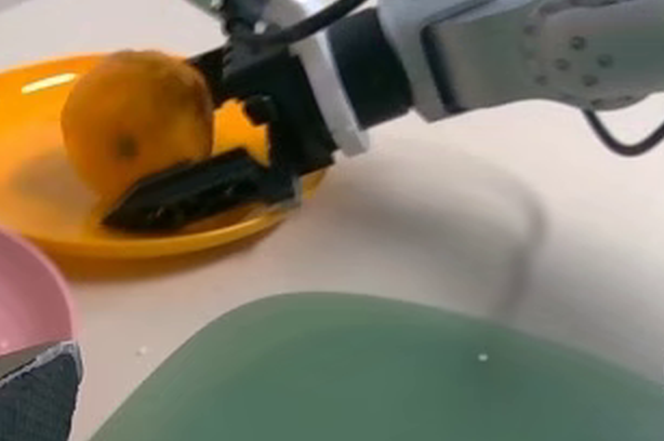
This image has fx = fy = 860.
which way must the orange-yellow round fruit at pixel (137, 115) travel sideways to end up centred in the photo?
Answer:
Right
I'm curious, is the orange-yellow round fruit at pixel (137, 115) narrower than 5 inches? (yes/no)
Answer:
Yes
